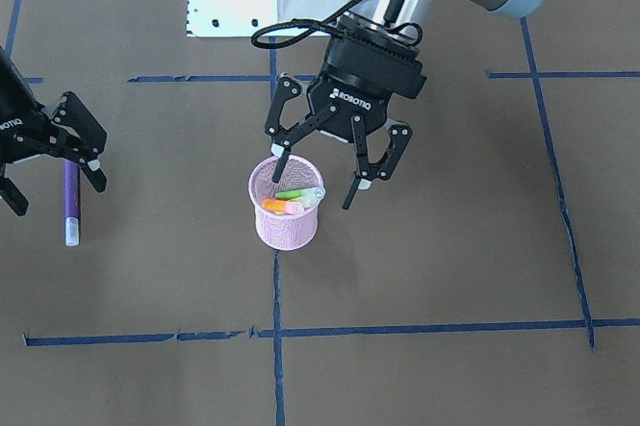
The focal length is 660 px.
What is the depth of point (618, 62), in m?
1.033
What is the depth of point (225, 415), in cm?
79.0
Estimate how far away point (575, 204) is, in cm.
92.9
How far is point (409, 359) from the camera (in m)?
0.827
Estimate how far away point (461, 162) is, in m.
0.955
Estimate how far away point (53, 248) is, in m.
0.872
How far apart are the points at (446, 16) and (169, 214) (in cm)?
54.7
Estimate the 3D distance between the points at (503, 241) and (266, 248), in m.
0.322
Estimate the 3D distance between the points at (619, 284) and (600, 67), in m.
0.362
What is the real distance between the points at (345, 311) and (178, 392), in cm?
22.9
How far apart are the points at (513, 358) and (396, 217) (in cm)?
24.0
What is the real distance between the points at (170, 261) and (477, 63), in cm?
55.3
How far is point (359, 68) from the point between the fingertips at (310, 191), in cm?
14.1
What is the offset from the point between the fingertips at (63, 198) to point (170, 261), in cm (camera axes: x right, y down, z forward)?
7.3, 6.7, 17.5
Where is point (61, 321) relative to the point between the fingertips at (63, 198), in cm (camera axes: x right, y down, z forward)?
-5.6, 14.3, 13.6
